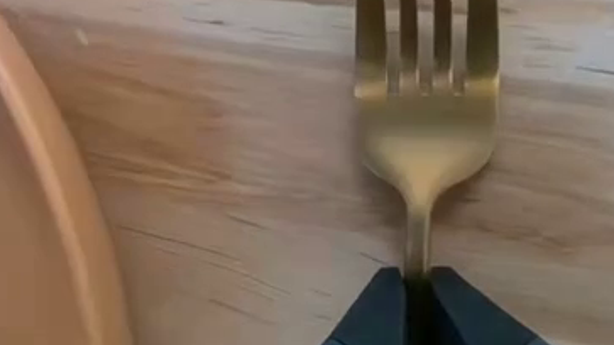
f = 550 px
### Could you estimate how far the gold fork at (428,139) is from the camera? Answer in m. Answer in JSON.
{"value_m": 0.097}

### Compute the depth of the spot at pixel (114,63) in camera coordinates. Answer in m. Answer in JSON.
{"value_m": 0.124}

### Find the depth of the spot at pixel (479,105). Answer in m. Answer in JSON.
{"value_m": 0.095}

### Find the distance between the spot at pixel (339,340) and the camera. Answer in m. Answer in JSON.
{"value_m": 0.073}

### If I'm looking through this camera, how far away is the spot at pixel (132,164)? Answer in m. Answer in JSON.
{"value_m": 0.125}

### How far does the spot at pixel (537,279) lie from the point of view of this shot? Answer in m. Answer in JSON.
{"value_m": 0.098}

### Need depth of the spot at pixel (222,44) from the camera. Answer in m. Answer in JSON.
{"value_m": 0.115}

